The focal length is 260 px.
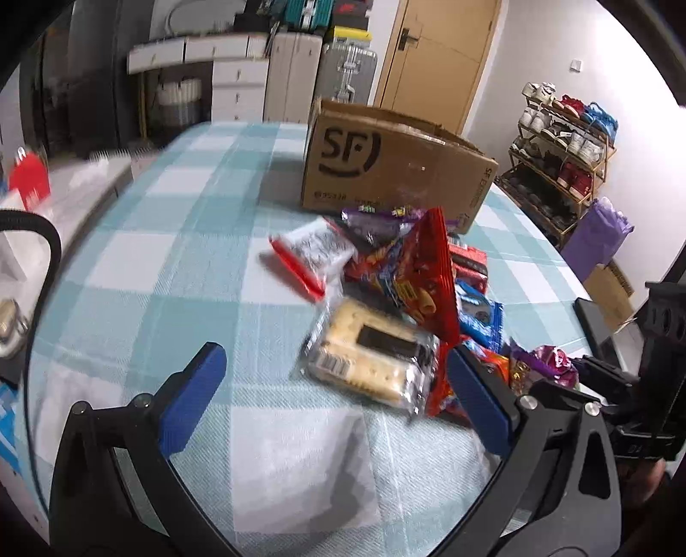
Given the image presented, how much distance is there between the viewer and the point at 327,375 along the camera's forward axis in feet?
0.48

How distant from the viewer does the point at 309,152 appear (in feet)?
0.75

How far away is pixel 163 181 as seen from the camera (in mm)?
282

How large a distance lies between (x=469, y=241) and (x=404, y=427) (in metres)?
0.25

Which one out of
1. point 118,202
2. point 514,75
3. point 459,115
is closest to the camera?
point 118,202

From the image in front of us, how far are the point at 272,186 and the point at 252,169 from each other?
0.06 meters

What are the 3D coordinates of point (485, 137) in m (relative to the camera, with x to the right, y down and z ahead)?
(1.394, -1.219, 1.946)

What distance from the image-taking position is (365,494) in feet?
0.34

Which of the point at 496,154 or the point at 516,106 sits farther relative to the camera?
the point at 496,154

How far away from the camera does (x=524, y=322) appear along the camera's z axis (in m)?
0.22

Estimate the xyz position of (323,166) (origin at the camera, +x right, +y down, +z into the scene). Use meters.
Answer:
(-0.011, -0.097, 0.238)

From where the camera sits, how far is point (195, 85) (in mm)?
1232

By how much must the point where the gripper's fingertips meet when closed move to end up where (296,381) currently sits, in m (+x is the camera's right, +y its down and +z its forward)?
(-0.023, 0.034, 0.018)

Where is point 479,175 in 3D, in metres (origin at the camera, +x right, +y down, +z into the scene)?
(0.155, -0.100, 0.242)

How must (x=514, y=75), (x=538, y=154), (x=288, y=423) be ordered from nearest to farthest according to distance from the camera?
1. (x=288, y=423)
2. (x=538, y=154)
3. (x=514, y=75)

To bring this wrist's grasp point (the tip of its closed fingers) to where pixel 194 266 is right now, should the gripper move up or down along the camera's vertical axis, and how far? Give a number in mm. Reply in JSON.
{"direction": "up", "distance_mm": 36}

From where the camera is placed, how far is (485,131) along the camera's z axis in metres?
1.95

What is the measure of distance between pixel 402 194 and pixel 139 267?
0.853 feet

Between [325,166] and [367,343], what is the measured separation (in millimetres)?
165

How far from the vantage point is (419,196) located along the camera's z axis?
0.26m

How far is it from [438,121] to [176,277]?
8.585ft

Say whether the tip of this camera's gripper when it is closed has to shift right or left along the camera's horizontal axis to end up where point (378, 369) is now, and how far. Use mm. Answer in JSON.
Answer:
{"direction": "right", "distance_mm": 26}

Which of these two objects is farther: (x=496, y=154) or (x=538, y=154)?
(x=496, y=154)

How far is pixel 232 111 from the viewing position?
1.39 meters

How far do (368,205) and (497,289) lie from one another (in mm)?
169

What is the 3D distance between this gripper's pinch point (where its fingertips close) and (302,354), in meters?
0.04

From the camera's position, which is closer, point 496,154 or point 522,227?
point 522,227
